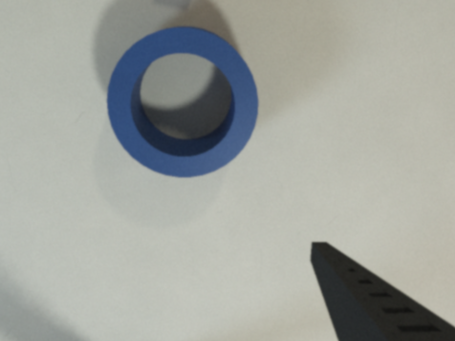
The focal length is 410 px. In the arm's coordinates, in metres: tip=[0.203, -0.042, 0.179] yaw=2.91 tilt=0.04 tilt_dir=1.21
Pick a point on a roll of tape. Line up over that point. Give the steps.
Roll of tape: pixel (166, 146)
Where the gripper would land: (176, 96)
Offset right in the image ≈ -0.007 m
Offset up in the image ≈ -0.035 m
Image right, in the arm's axes = (cos(yaw), sin(yaw)) = (cos(2.91), sin(2.91)) = (-0.973, 0.230)
Image up, in the arm's axes = (-sin(yaw), cos(yaw)) = (-0.230, -0.973)
Move = offset right × image right + offset up × image up = -0.007 × (-0.973, 0.230) + (-0.035) × (-0.230, -0.973) = (0.015, 0.032) m
Target = tip + move = (0.203, -0.042) + (0.015, 0.032) = (0.218, -0.010) m
Distance to move = √(0.015² + 0.032²) = 0.035 m
Lined up before the move (within 0.02 m)? 0.035 ≥ 0.02, so no
